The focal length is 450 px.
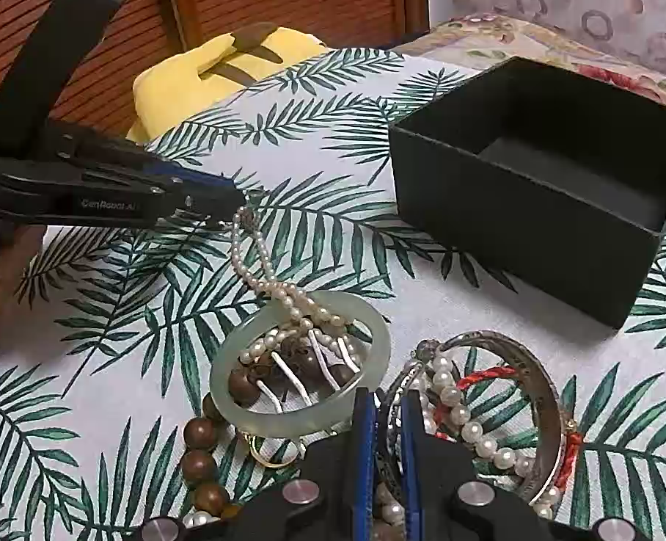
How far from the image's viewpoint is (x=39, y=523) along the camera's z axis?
0.147 meters

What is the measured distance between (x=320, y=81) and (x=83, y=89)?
60.8 centimetres

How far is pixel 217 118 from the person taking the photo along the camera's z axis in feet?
1.265

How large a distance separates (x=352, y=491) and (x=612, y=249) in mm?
130

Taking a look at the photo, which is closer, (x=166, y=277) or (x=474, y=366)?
(x=474, y=366)

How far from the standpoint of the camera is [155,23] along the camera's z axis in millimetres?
783

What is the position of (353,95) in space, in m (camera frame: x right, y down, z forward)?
(0.015, -0.150, 0.368)

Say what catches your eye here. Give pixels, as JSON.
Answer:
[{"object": "pale green bangle", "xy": [301, 363]}]

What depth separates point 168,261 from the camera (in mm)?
253

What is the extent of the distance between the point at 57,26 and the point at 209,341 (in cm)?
15.7

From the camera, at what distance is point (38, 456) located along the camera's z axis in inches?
6.78

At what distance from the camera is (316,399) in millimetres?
166

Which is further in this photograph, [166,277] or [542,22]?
[542,22]

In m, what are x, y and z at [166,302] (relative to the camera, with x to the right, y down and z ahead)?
(-0.089, 0.016, 0.229)

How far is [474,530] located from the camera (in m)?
0.067

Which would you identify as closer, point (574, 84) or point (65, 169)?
point (65, 169)

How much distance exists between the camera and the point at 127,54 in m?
0.771

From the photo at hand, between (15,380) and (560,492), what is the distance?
0.274 m
